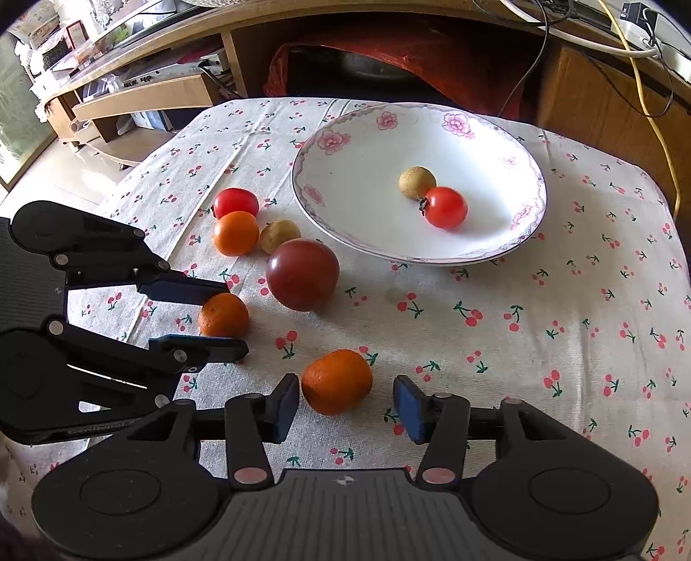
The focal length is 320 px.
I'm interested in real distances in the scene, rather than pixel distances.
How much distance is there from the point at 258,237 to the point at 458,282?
132 millimetres

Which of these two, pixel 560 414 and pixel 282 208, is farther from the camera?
pixel 282 208

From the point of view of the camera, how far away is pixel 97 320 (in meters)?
0.199

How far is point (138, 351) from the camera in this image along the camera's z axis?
0.379ft

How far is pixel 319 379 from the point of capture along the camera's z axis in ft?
0.438

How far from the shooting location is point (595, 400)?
138 mm

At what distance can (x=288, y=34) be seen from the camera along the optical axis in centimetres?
34.7

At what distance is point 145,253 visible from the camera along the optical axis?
147mm

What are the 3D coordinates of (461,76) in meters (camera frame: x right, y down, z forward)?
(0.143, -0.285, 0.306)

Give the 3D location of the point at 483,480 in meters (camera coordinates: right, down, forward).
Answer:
(0.026, 0.033, 0.050)

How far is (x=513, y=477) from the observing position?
0.159 ft

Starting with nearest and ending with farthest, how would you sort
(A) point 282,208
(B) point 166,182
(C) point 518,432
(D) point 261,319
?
(C) point 518,432, (D) point 261,319, (A) point 282,208, (B) point 166,182

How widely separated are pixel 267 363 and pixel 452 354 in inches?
4.07

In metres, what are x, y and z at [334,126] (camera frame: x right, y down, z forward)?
(-0.010, -0.145, 0.233)

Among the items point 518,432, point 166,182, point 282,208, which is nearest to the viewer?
point 518,432

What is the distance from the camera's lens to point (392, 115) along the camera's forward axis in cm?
24.2

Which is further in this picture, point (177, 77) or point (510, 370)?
point (177, 77)

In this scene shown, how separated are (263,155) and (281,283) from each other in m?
0.167

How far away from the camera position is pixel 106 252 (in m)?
0.128

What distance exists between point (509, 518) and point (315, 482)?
35mm

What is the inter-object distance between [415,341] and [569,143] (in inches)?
10.31

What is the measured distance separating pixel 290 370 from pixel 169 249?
14.6 centimetres

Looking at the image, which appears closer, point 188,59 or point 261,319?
point 261,319
